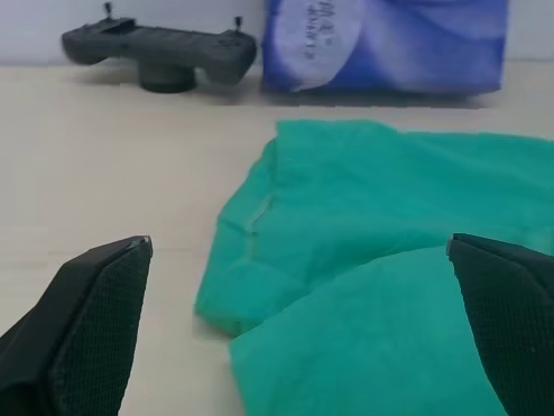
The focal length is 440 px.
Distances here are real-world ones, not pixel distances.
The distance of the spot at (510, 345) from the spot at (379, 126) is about 0.27 meters.
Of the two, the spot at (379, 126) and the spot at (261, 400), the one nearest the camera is the spot at (261, 400).
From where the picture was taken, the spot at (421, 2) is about 0.42 meters away.
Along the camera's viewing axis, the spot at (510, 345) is 0.08 meters out.
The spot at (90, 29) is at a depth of 0.45 meters.
